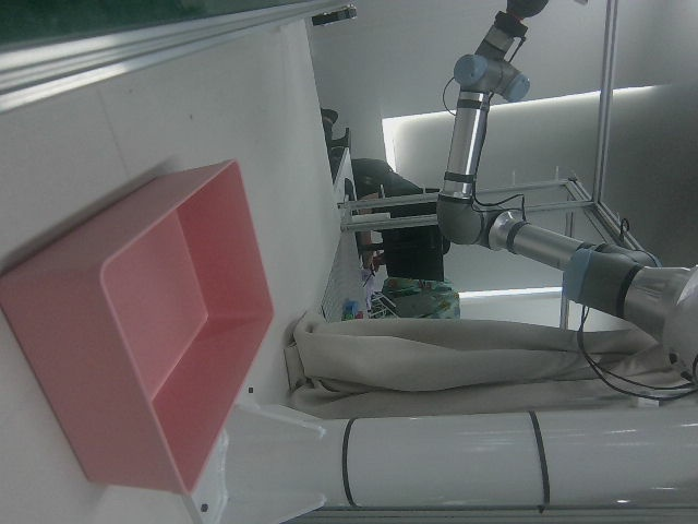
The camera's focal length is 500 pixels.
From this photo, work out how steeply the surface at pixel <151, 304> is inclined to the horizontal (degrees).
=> Approx. 1 degree
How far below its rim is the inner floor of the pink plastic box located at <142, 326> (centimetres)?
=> Approx. 9.8 cm
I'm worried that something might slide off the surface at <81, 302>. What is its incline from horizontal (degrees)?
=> Approx. 86 degrees
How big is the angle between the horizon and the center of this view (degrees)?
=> Approx. 9 degrees
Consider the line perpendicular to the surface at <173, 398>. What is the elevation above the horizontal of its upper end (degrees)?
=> Approx. 1 degree
